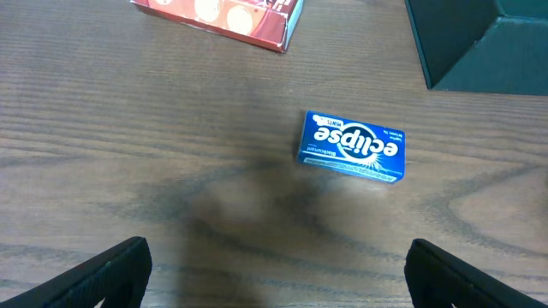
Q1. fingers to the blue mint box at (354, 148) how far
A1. Approx. 12.4 centimeters

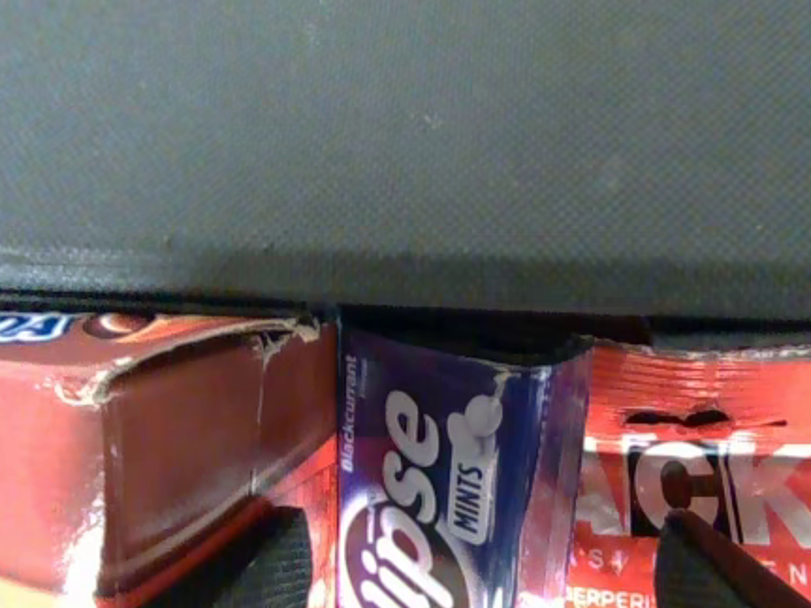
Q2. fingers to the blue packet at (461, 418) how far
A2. Approx. 2.5 centimeters

